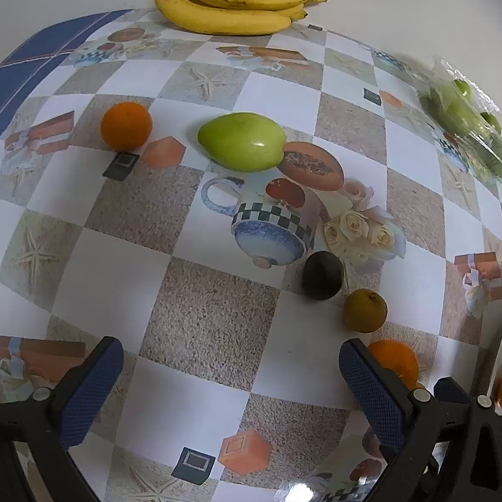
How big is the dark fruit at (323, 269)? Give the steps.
Real size ~ 2.7 cm
Edge pixels: (318, 300), (327, 251)
Apparent size = sqrt((327 - 318)**2 + (300 - 251)**2) = 50 px
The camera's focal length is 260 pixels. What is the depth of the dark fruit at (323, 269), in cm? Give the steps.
Depth = focal length * real size / apparent size = 260 * 2.7 / 50 = 14.0 cm
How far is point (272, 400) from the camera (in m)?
0.134
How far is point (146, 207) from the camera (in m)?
0.161
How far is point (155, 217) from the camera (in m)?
0.159
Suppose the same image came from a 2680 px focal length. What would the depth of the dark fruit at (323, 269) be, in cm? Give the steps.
Depth = focal length * real size / apparent size = 2680 * 2.7 / 50 = 144.7 cm
